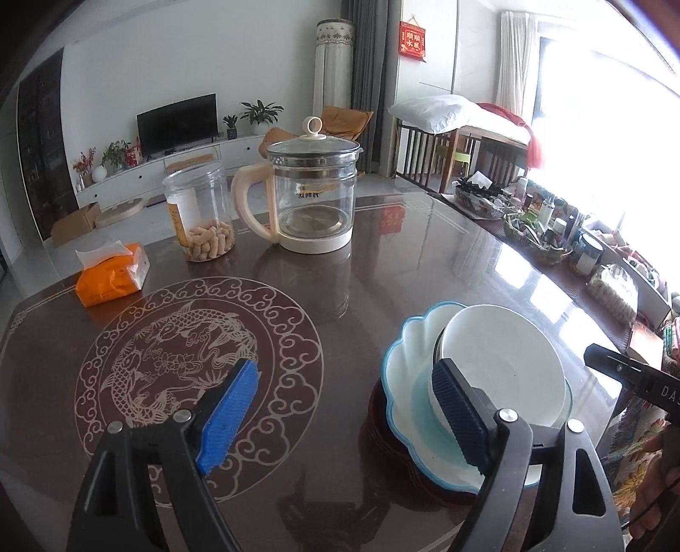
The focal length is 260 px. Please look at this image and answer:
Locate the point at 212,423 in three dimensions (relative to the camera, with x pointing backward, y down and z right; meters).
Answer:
(-0.066, 0.041, -0.041)

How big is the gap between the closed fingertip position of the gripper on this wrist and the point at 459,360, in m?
0.089

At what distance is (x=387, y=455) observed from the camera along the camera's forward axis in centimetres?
20.0

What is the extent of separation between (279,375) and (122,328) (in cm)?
26.1

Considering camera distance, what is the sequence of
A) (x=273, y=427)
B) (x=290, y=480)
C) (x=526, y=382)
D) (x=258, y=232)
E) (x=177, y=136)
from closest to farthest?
(x=526, y=382)
(x=290, y=480)
(x=273, y=427)
(x=258, y=232)
(x=177, y=136)

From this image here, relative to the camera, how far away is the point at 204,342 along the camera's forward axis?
0.922 feet

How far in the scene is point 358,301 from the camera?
0.349 m

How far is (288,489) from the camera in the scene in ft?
0.563

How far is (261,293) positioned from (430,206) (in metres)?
0.483

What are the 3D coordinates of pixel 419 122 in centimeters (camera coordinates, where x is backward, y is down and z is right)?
(-140.4, -111.1, 49.6)

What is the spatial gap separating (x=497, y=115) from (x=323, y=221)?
6.941ft

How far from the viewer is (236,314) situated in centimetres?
31.9

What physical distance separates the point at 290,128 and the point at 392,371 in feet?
9.306

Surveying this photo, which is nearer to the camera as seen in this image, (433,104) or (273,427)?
(273,427)

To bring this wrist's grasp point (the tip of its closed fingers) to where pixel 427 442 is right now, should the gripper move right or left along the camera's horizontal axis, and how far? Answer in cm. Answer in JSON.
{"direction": "right", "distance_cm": 5.0}

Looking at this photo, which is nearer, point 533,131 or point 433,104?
point 433,104

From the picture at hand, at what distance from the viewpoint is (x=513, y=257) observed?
46.6cm

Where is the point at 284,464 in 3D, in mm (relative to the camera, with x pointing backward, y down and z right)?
(-189, 151, -52)

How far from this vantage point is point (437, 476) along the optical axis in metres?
0.114

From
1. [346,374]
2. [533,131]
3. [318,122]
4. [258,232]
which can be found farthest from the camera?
[533,131]

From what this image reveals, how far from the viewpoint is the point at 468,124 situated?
139.8cm

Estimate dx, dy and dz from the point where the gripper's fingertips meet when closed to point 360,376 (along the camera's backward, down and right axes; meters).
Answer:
(-0.133, 0.054, 0.017)

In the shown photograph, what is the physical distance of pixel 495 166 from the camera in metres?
2.436

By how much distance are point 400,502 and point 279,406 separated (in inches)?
5.76

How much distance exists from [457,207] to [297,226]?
0.623 m

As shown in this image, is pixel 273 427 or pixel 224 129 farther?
pixel 224 129

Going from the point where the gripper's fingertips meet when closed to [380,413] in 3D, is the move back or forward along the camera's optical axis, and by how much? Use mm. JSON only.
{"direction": "forward", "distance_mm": 54}
